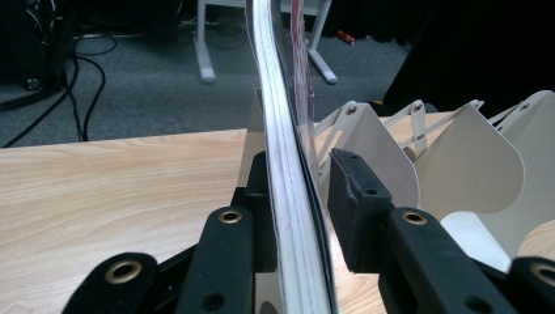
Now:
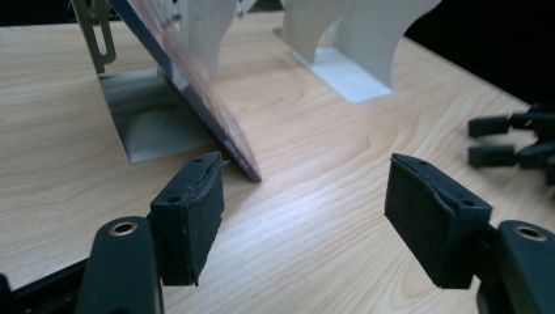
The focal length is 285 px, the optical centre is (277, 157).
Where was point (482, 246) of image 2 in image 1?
on the gripper
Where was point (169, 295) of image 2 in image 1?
out of view
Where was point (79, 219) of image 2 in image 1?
out of view
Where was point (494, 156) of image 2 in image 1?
out of view
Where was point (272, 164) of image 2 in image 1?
out of view
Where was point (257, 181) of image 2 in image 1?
out of view
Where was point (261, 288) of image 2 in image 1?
out of view
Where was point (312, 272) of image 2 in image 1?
out of view
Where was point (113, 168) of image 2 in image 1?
out of view
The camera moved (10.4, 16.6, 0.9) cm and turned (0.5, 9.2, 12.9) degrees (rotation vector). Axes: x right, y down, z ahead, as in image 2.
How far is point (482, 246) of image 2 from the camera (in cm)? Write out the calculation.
Match in image 1: it moves with the camera, so can't triangulate
Depth by eye: about 6.5 cm
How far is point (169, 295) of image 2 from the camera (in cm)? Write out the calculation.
Match in image 1: out of view, so can't triangulate
Depth by eye: about 16.6 cm
